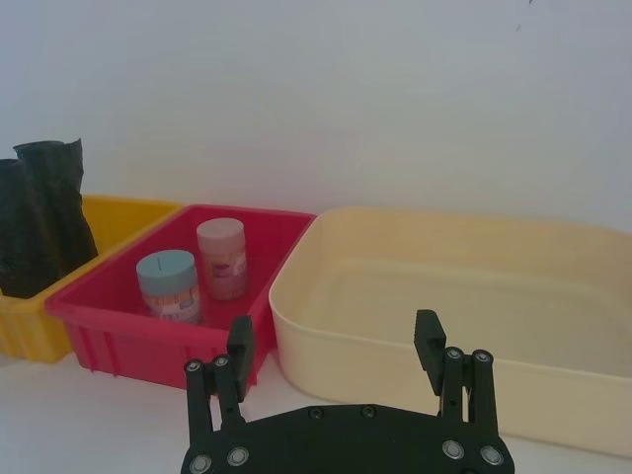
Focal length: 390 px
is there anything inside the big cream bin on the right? no, it looks empty
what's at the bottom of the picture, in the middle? a black robot gripper
What's the range from the camera to the spot at pixel (314, 234)? Use a full sentence. The spot at pixel (314, 234) appears at a camera distance of 44.0 cm.
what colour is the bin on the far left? yellow
Does the spot at pixel (346, 345) sit beyond the 57 cm mark from the camera? No.
How far from the camera would you say the cream tub seen at (395, 327) is? Use a full sentence. The cream tub seen at (395, 327) sits 39.6 cm from the camera.
What's the difference between how far the spot at pixel (565, 163) is and how far the spot at pixel (6, 363) is from the camera? Use a full sentence. The depth of the spot at pixel (565, 163) minus the depth of the spot at pixel (6, 363) comes out to 10.5 cm.
